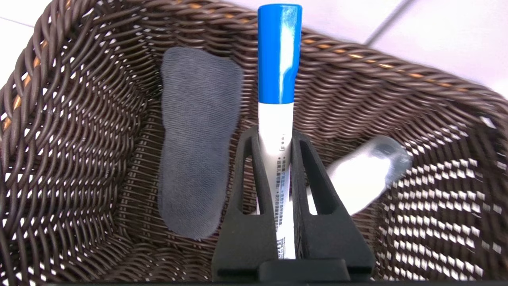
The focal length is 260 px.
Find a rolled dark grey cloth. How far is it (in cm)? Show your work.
Location: (196, 139)
Edges: (190, 238), (203, 51)
Apparent span = √((203 - 190)² + (238 - 51)²) = 187 px
Actual span ≈ 12.7 cm
Distance = focal length × actual span / apparent span = 260 × 12.7 / 187 = 17.7 cm
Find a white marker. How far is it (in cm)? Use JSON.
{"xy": [276, 134], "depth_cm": 11.4}
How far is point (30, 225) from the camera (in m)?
0.139
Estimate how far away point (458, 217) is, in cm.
18.1
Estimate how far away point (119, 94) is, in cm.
19.2
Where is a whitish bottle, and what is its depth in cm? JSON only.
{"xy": [365, 174], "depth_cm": 21.4}
